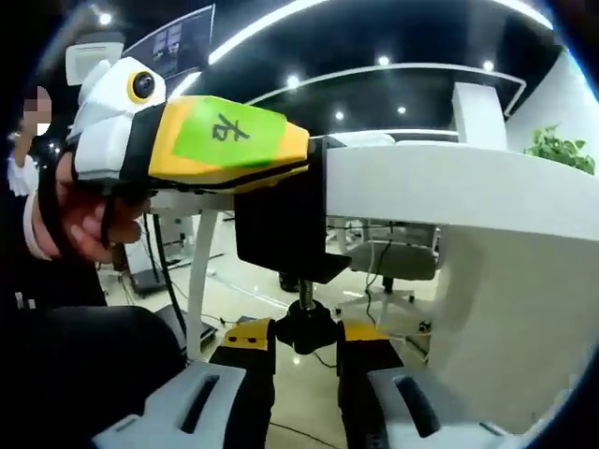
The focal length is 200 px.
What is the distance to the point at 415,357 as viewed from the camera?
2.192 feet

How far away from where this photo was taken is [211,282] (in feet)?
5.023

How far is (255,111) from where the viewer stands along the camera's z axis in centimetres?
4.8

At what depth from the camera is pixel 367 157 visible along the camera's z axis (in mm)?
57

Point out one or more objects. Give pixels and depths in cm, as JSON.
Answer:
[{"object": "black knob", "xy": [304, 327], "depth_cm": 9.7}, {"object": "black fixture", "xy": [281, 229], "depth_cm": 7.5}, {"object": "white tabletop", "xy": [449, 182], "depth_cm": 4.5}]

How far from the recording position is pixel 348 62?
2.215 m

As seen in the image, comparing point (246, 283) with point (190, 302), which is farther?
point (246, 283)

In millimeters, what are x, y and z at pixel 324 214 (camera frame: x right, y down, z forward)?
(5, -4, 66)

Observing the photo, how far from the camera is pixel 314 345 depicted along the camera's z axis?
3.72 inches

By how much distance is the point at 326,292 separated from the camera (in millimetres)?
1440

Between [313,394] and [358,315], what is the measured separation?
606 millimetres

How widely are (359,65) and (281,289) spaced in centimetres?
324.2

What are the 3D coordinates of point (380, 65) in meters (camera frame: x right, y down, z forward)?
(1.039, -2.353, 2.036)

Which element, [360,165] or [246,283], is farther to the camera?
[246,283]

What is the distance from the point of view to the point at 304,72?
2585mm

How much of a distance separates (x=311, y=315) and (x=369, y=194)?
0.075 meters

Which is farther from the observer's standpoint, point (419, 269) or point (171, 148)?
point (419, 269)

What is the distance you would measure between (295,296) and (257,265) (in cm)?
139.3
